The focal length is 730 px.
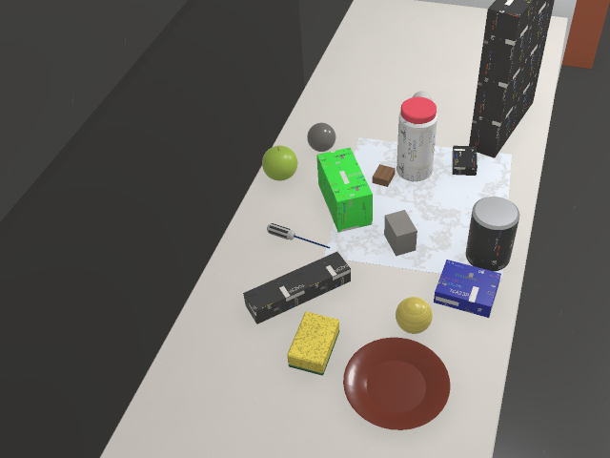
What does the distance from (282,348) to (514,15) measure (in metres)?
0.655

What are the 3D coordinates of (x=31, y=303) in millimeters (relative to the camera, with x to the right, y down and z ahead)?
(-407, 112, 1082)

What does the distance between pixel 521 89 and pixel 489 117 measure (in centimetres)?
10.0

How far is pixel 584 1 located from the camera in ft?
7.943

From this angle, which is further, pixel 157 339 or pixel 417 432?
pixel 157 339

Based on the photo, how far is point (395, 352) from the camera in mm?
1100

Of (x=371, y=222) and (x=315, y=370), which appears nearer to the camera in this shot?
(x=315, y=370)

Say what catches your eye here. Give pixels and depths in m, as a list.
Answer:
- box (467,288): 1.151 m
- block (383,176): 1.358 m
- ball (414,315): 1.095 m

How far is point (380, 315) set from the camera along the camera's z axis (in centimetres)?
116.1

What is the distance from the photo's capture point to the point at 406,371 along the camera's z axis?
108.3 cm

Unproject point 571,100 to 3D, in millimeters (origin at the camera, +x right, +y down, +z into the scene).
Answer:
(908, -437, 2474)

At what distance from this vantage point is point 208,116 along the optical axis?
1.548 meters

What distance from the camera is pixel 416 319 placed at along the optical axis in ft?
3.590

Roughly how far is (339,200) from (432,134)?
0.213m

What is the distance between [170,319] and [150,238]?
0.241 meters

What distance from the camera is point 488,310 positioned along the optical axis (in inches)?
44.56

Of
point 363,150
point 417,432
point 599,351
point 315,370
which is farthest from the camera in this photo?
point 599,351

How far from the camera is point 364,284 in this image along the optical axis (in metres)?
1.206
